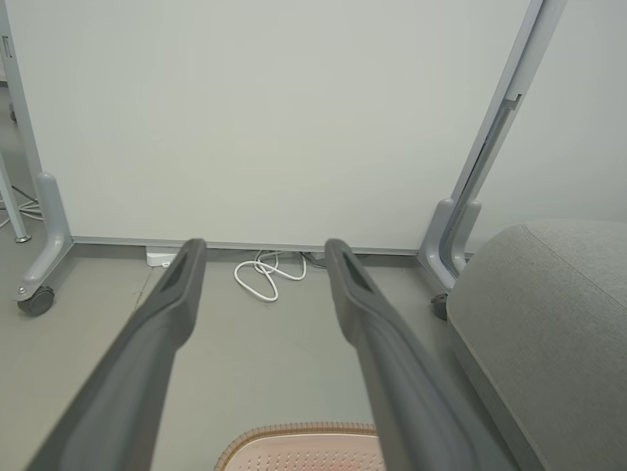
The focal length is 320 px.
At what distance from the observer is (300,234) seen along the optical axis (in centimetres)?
83.4

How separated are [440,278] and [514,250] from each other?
328mm

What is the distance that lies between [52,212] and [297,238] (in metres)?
0.586

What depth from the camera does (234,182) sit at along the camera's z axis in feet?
2.363

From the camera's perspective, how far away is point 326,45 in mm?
598

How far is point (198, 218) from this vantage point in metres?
0.755

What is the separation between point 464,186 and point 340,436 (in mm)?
666

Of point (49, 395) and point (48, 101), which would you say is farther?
point (48, 101)

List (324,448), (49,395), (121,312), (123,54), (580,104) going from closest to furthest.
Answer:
1. (324,448)
2. (49,395)
3. (123,54)
4. (121,312)
5. (580,104)

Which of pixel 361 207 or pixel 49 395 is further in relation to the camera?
pixel 361 207

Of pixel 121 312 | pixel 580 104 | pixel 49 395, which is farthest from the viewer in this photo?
pixel 580 104

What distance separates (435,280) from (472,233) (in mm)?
185

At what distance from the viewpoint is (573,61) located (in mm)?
697

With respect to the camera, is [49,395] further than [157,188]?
No

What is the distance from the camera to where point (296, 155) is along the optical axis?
711 millimetres

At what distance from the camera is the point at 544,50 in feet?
2.208

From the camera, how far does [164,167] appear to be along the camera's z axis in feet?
2.201

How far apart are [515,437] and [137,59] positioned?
88.6cm

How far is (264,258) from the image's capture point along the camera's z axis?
0.902 meters

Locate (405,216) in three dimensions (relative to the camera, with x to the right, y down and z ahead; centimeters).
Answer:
(23.8, -4.9, 85.9)

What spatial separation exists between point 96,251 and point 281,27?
71.7cm

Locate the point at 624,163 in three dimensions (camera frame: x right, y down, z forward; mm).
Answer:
(803, -185, 870)

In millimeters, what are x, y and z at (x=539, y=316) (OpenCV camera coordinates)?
(312, 111, 472)
